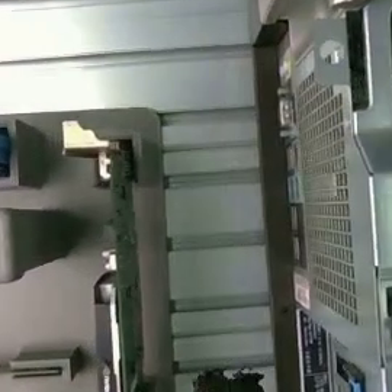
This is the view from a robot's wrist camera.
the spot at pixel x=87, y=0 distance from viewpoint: 367 millimeters.
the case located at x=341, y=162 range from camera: 231 millimeters.
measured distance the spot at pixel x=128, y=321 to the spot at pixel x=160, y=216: 87 millimeters.
